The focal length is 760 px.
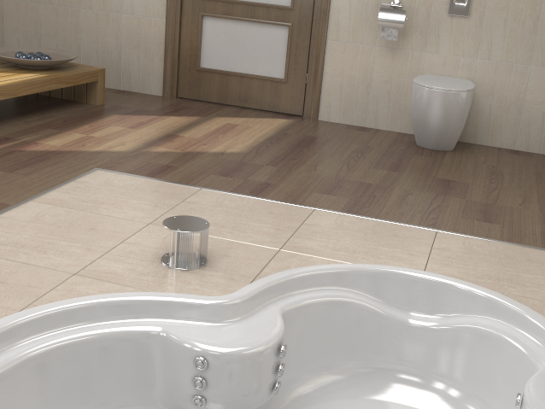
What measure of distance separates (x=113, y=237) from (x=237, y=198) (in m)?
0.67

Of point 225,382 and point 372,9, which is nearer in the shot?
point 225,382

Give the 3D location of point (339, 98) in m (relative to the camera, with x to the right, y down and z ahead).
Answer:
(0.42, -0.66, 4.68)

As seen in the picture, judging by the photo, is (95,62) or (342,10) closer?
(342,10)

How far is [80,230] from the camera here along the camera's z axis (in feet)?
8.72

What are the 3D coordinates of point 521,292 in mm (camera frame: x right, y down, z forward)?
(817, 289, 2467)

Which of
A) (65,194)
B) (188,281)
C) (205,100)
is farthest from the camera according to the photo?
(205,100)

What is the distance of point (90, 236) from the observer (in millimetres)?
2614

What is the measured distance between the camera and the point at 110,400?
7.15ft

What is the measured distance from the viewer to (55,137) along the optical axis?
12.5 feet

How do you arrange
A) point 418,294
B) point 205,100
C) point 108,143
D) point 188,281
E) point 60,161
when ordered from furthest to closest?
point 205,100, point 108,143, point 60,161, point 418,294, point 188,281

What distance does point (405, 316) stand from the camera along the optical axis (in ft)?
8.24

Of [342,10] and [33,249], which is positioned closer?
[33,249]

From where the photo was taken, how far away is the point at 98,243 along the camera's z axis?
2565mm

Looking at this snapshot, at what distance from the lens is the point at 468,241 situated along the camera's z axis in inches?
114

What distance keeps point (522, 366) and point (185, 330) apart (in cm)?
99

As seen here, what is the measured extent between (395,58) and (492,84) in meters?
0.59

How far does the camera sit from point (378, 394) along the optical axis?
2515mm

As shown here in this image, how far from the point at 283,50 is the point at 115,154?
1557mm

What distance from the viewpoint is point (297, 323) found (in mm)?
2402

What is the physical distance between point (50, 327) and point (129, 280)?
311 mm

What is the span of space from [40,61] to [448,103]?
2.24 metres

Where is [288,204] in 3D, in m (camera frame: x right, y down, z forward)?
(0.07, 0.00, 3.12)
